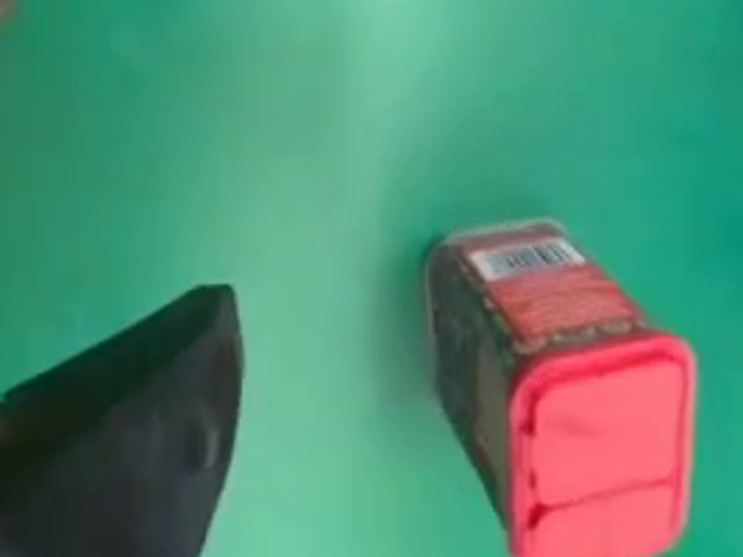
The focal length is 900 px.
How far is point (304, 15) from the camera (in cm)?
24.8
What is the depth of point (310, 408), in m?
0.292
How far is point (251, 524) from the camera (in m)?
0.301
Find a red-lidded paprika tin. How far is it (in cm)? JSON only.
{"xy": [566, 377], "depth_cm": 21.4}
